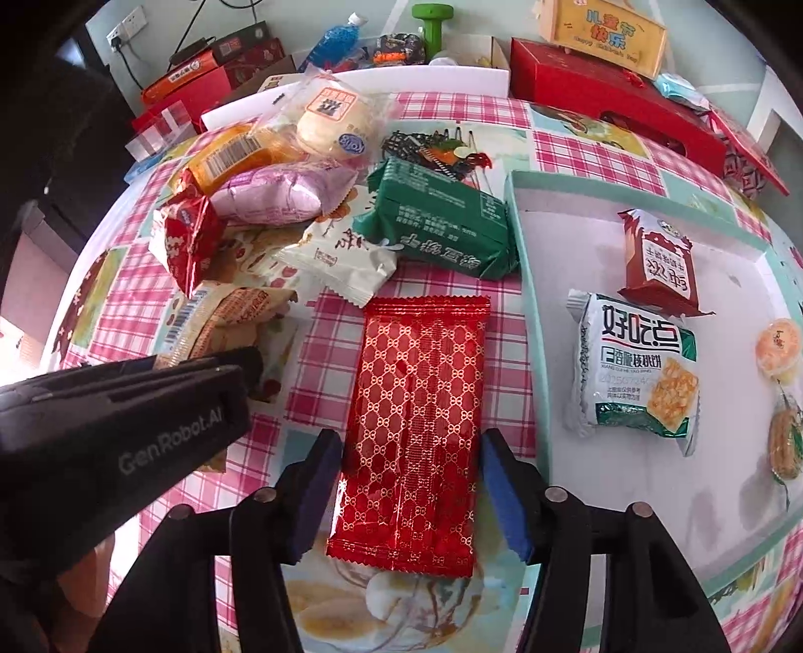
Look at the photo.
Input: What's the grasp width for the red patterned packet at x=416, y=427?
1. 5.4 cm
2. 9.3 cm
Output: 1
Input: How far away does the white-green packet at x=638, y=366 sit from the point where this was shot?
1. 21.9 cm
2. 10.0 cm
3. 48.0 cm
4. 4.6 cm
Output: 2
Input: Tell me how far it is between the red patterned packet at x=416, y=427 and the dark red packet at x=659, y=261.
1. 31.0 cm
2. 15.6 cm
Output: 2
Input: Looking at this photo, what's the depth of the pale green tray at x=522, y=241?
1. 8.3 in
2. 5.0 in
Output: 2
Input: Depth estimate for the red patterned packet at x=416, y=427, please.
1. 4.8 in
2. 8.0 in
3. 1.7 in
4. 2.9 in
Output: 1
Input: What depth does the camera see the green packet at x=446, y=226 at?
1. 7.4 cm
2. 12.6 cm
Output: 2
